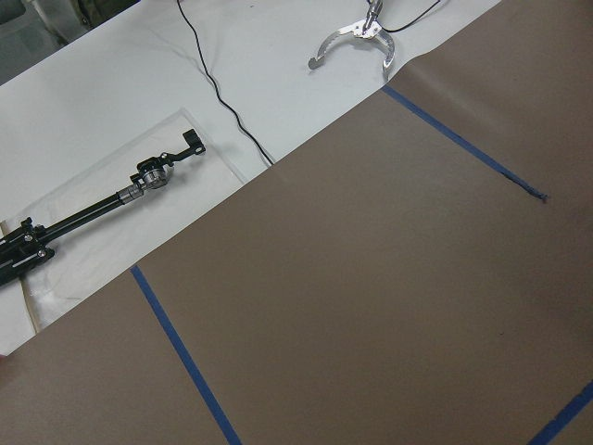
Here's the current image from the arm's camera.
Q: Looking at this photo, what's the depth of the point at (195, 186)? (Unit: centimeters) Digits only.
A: 69.8
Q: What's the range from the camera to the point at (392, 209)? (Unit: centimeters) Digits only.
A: 49.5
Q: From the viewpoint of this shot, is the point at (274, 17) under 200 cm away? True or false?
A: true
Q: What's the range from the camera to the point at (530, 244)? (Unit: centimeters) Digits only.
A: 44.4
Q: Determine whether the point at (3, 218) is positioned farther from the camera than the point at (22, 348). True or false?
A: true
